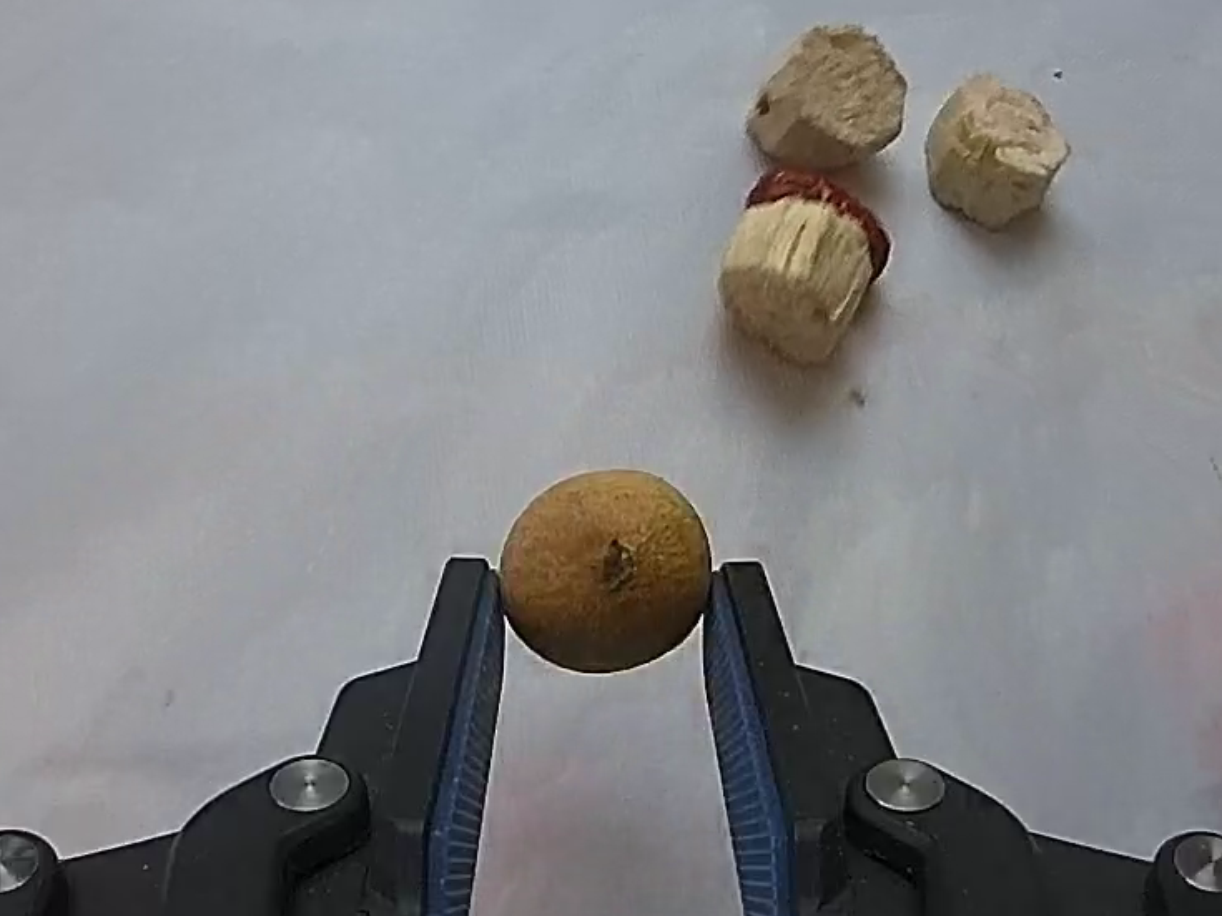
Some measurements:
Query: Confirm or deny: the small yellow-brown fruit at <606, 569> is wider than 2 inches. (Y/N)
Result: N.
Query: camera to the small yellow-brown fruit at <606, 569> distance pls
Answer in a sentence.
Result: The depth at the small yellow-brown fruit at <606, 569> is 4.5 inches.
